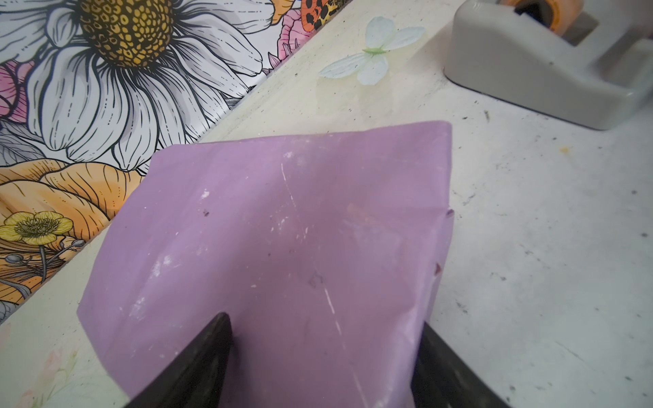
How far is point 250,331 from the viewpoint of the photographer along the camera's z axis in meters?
0.089

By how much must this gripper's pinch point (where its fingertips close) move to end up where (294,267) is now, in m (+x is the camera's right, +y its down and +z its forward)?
(-0.009, -0.023, 0.001)

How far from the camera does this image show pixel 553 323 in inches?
4.48

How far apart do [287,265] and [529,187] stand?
0.513ft

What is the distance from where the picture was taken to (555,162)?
14.4cm

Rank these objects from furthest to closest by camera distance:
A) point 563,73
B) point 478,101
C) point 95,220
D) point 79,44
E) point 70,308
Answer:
point 95,220 → point 70,308 → point 79,44 → point 478,101 → point 563,73

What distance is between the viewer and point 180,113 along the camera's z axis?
328mm

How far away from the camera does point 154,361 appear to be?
0.098m

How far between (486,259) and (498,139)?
0.084 m

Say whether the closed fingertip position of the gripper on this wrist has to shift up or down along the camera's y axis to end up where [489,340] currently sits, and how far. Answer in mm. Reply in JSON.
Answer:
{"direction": "down", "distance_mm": 20}

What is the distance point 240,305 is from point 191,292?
1.18 inches

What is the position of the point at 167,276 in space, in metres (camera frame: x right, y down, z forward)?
(-0.078, 0.038, 0.118)

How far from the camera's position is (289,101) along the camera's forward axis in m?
0.283

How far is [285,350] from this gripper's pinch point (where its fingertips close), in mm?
18

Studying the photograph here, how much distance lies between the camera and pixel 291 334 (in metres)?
0.082

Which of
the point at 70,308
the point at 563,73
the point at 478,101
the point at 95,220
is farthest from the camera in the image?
the point at 95,220

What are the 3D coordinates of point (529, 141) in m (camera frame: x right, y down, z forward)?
(0.143, -0.035, 0.156)

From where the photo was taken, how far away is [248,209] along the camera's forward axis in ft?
0.401

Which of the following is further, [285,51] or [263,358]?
[285,51]

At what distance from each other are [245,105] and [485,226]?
0.991 ft

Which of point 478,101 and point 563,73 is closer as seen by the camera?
point 563,73

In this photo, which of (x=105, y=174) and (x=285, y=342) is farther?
(x=105, y=174)

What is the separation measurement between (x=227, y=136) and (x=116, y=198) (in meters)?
0.205

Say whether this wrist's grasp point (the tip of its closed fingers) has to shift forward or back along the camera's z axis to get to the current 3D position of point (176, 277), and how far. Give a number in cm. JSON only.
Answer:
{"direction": "forward", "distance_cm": 2.2}

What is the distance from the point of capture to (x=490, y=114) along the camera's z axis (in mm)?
175

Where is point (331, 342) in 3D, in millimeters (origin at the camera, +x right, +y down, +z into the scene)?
(4, 44, 74)

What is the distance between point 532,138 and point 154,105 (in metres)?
0.401
